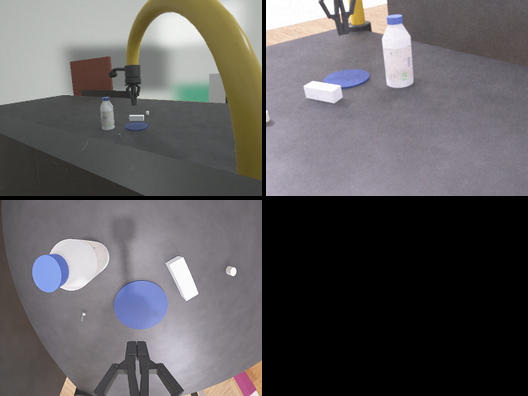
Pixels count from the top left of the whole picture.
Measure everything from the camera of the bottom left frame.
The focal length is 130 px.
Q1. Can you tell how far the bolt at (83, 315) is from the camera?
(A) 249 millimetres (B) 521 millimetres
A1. A

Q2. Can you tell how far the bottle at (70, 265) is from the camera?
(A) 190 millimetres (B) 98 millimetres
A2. B

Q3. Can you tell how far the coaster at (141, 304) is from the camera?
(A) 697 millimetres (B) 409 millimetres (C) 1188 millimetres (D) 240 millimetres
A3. D

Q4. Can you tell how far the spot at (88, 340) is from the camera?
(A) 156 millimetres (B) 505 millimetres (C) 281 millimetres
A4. C

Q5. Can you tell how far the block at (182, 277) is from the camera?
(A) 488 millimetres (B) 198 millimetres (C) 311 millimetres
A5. B

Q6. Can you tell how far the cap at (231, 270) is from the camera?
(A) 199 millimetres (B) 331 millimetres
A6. A

